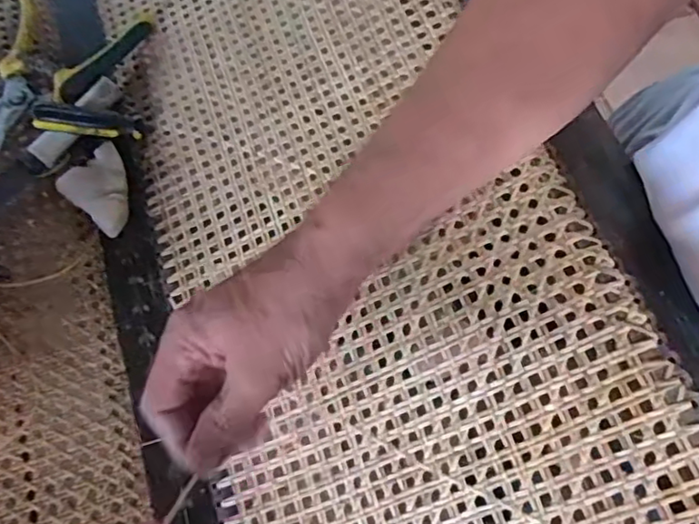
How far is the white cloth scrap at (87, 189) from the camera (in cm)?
50.5
